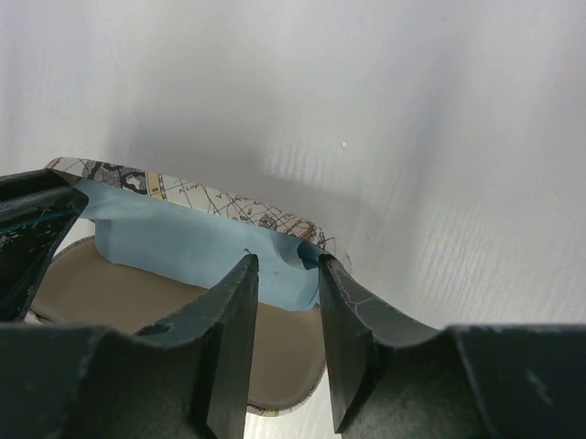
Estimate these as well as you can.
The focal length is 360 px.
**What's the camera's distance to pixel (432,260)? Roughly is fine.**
7 inches

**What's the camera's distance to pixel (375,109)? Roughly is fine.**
7 inches

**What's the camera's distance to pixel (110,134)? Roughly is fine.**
8 inches

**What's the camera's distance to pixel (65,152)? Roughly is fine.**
9 inches

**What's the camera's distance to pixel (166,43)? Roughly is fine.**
8 inches

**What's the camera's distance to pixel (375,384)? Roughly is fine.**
2 inches

